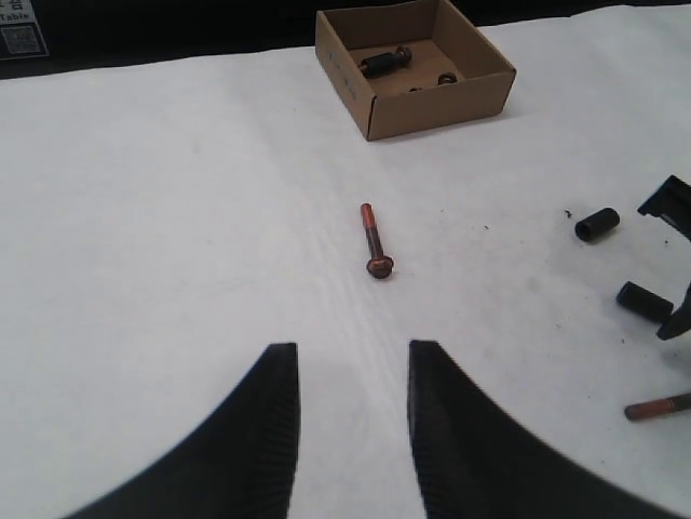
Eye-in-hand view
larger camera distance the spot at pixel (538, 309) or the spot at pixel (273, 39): the spot at pixel (273, 39)
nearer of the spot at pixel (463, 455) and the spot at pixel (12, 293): the spot at pixel (463, 455)
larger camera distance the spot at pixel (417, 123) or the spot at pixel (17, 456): the spot at pixel (417, 123)
